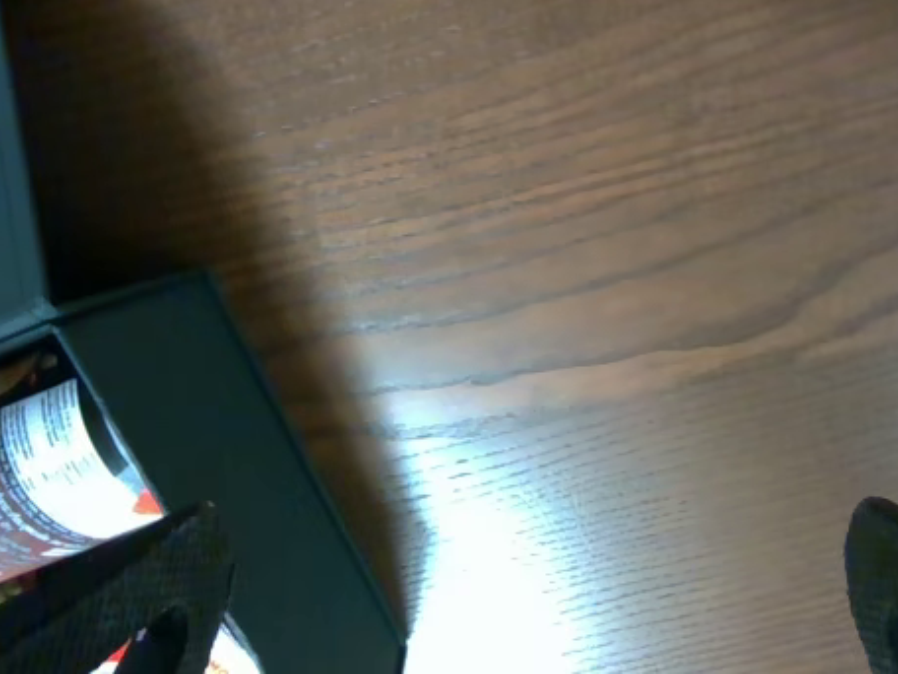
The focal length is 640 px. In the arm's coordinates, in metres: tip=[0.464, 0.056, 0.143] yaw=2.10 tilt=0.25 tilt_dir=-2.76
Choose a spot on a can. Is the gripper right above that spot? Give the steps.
Can: pixel (22, 485)
Spot straight below the gripper: (514, 333)
Offset right in the picture ~ -0.139 m
Offset up in the picture ~ -0.028 m
Picture right, in the arm's axes = (cos(yaw), sin(yaw)) = (cos(2.10), sin(2.10)) = (-0.505, 0.863)
Picture up, in the arm's axes = (-sin(yaw), cos(yaw)) = (-0.863, -0.505)
Move = offset right * picture right + offset up * picture up = -0.139 * (-0.505, 0.863) + (-0.028) * (-0.863, -0.505) = (0.094, -0.106) m
New position = tip + move = (0.464, 0.056) + (0.094, -0.106) = (0.558, -0.050) m
Length of the move = sqrt(0.094**2 + (-0.106)**2) = 0.142 m
Lined up (within 0.02 m)? 0.142 >= 0.02, so no
